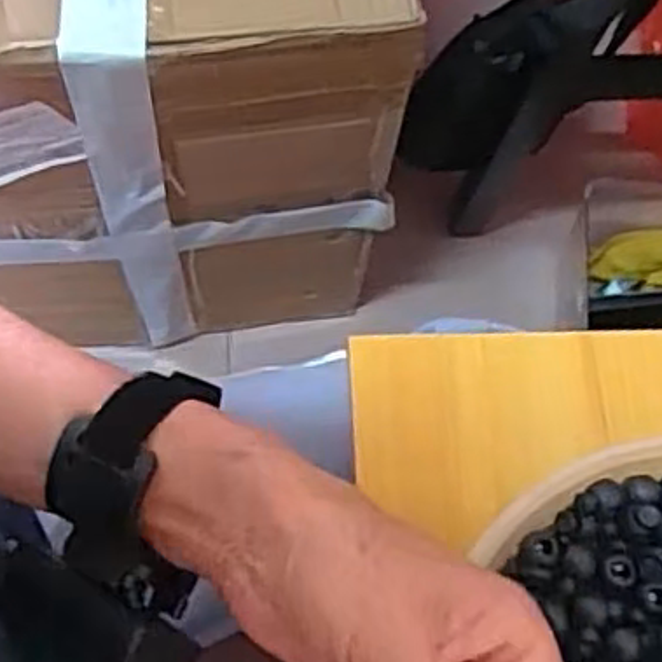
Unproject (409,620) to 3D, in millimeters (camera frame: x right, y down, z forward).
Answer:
(21, 77, 279)

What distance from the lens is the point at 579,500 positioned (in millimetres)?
405

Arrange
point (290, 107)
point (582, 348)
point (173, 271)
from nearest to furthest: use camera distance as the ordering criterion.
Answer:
point (582, 348) < point (290, 107) < point (173, 271)

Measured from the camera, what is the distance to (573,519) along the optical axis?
1.342 feet

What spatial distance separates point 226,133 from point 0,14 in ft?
0.501

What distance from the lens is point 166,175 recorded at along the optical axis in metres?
0.643

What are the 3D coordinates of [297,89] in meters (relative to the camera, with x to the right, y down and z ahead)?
(-0.019, -0.135, 0.567)

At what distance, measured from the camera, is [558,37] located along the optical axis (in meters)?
0.660

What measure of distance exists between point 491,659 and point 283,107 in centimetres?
37.3

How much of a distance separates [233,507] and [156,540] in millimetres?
36

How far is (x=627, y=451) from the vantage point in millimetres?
399

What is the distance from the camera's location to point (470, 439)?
18.28 inches

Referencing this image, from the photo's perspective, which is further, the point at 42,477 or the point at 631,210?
the point at 631,210

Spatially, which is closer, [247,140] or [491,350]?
[491,350]

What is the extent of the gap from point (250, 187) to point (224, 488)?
407 millimetres

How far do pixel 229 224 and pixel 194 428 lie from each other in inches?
16.89

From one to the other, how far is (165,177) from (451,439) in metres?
0.281

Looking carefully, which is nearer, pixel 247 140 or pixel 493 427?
pixel 493 427

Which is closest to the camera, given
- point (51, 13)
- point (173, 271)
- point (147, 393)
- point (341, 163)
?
point (147, 393)

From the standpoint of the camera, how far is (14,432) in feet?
1.069

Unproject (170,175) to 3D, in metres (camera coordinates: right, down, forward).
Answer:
(-0.102, -0.099, 0.644)

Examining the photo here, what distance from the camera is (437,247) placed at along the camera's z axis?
1.001 metres

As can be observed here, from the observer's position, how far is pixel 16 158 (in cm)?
59.9
